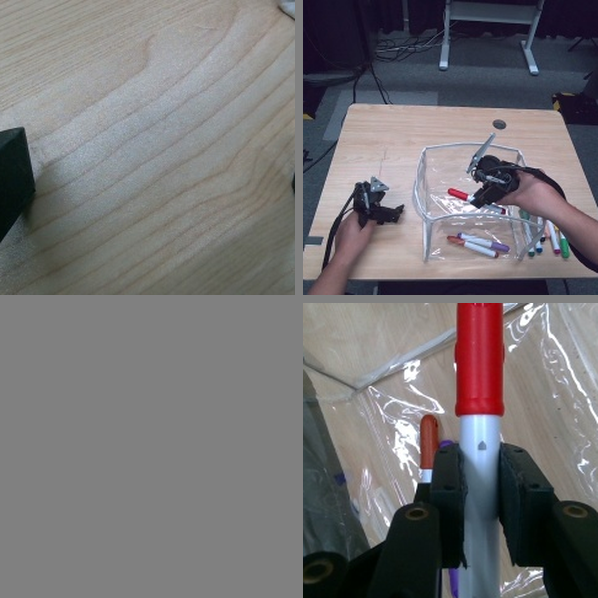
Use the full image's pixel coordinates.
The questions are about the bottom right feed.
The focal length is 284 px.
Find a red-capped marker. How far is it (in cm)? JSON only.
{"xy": [478, 354], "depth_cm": 9.7}
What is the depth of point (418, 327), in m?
0.256
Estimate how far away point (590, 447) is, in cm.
23.6
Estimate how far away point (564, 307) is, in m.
0.240
